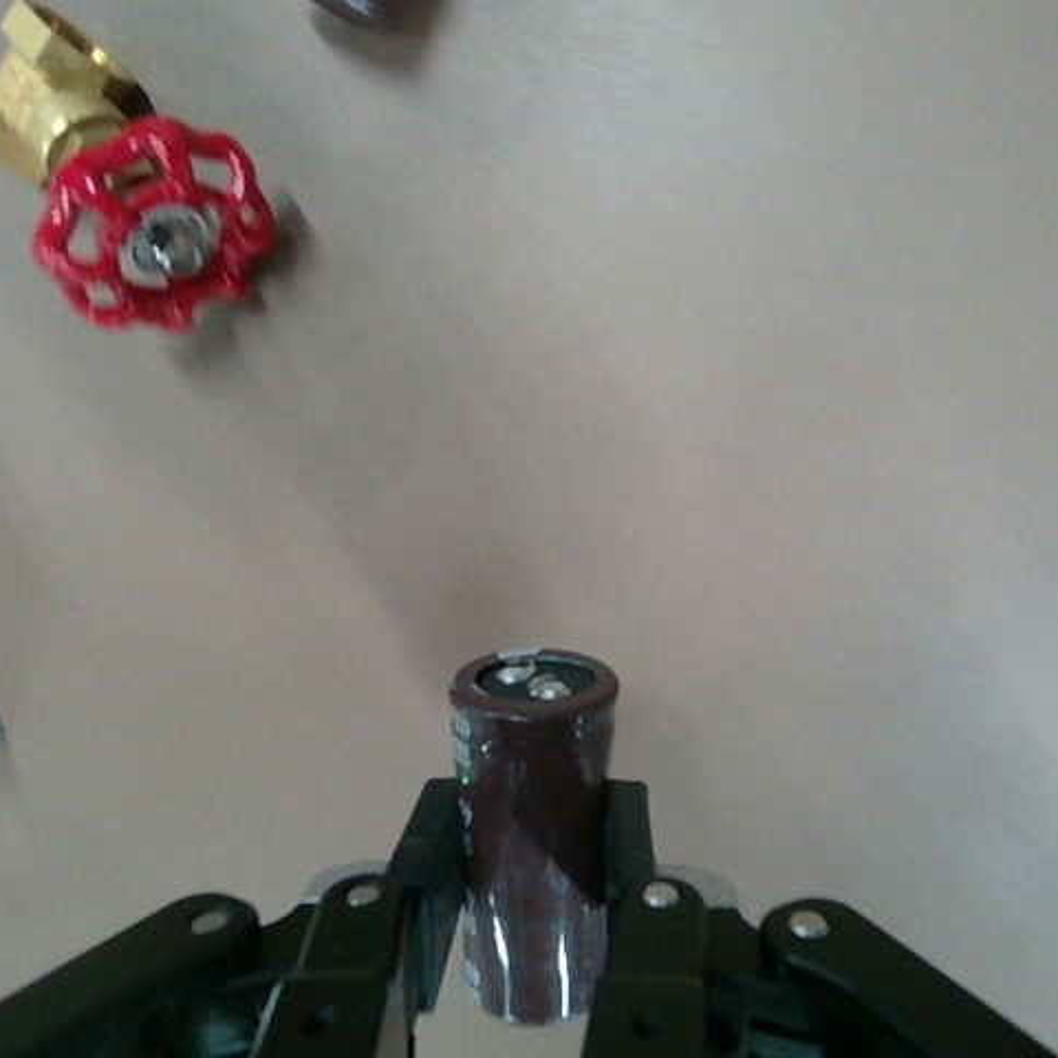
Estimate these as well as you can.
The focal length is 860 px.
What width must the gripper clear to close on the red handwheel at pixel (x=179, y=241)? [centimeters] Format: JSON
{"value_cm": 4.7}
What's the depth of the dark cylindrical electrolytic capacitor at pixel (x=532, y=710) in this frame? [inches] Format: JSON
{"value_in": 5.6}
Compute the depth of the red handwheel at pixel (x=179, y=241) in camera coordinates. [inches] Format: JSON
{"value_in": 7.3}
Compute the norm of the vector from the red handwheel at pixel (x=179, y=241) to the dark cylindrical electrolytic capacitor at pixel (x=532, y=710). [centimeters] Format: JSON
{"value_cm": 13.0}
